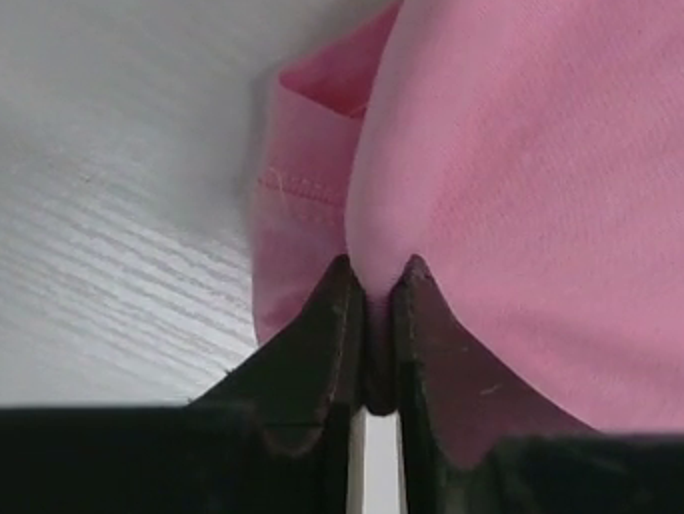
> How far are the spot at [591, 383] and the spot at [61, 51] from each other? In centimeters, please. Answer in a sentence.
The distance separating the spot at [591, 383] and the spot at [61, 51] is roughly 13.1 cm.
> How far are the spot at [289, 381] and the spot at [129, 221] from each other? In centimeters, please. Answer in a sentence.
The distance separating the spot at [289, 381] and the spot at [129, 221] is roughly 8.2 cm.
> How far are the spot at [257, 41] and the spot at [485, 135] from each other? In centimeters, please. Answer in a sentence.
The distance separating the spot at [257, 41] and the spot at [485, 135] is roughly 4.7 cm.
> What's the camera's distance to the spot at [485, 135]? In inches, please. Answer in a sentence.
The spot at [485, 135] is at a depth of 5.8 in.
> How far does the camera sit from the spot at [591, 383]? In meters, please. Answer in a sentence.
Measured from the camera, the spot at [591, 383] is 0.177 m away.
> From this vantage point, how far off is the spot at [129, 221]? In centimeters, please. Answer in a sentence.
The camera sees the spot at [129, 221] at a depth of 15.9 cm.
